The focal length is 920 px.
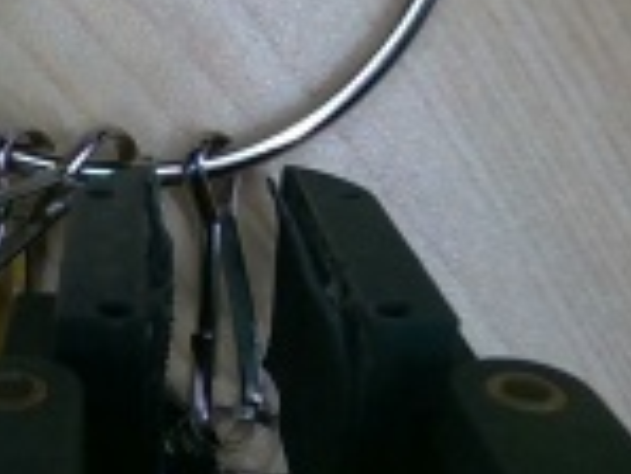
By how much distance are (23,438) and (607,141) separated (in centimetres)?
9.1

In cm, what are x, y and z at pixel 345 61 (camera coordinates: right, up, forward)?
(0.3, 2.2, 11.9)

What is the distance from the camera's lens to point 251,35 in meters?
0.12

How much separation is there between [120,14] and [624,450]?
0.07 meters

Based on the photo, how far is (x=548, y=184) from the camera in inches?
5.00

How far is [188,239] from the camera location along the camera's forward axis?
0.386 ft

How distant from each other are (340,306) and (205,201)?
0.04 meters

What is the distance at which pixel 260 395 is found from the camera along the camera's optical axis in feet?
0.40

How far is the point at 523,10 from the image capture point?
12.3 cm

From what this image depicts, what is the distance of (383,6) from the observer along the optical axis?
119mm

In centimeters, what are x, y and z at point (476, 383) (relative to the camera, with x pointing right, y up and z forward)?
(1.2, -1.1, 7.5)

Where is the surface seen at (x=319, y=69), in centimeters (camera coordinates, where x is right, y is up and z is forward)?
(0.0, 2.1, 11.8)

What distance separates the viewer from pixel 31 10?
10.9 cm

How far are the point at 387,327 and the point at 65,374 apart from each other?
25mm

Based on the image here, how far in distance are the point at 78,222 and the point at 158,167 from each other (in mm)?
32

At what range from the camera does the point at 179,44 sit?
4.47 inches

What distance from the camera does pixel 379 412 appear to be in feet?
0.25

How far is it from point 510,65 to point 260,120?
0.03 m
